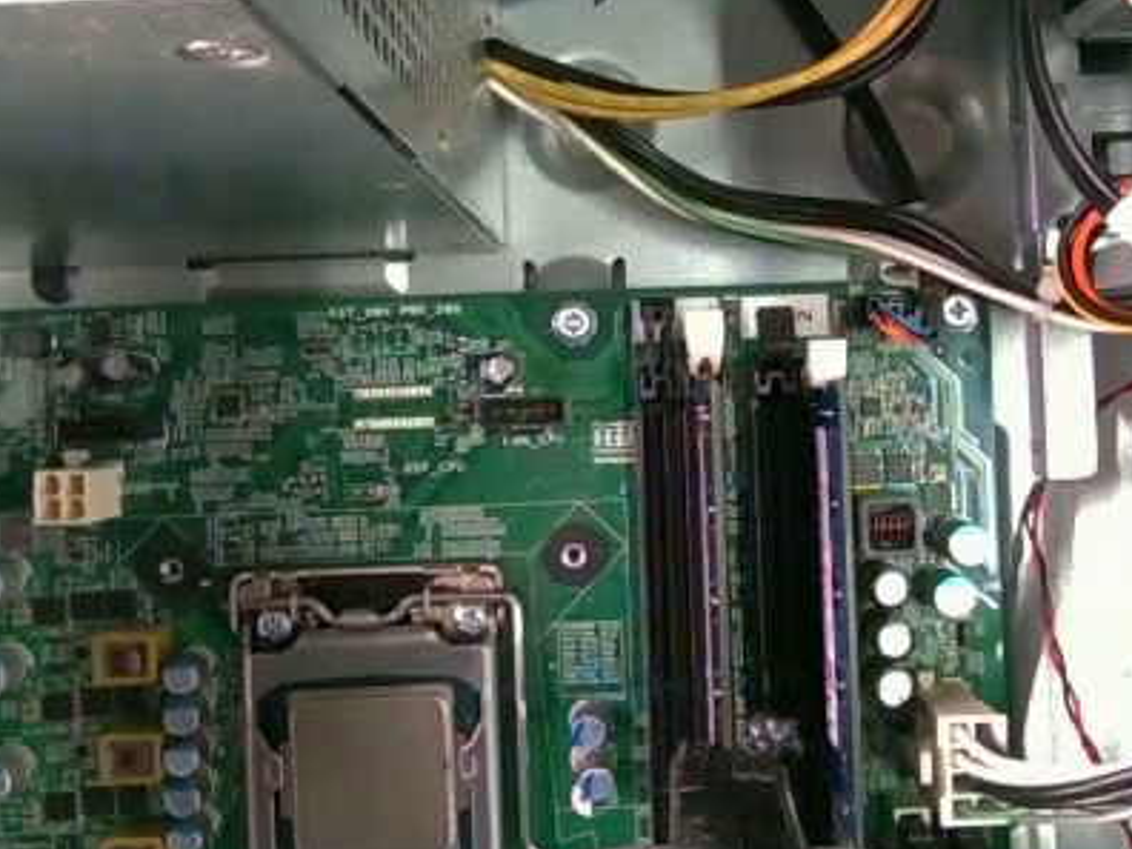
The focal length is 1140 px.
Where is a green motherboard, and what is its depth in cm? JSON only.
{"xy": [407, 450], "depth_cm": 21.2}
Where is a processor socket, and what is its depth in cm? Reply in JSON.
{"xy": [373, 767], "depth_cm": 20.4}
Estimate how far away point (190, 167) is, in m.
0.128
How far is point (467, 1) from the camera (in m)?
0.183
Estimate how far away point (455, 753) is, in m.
0.205
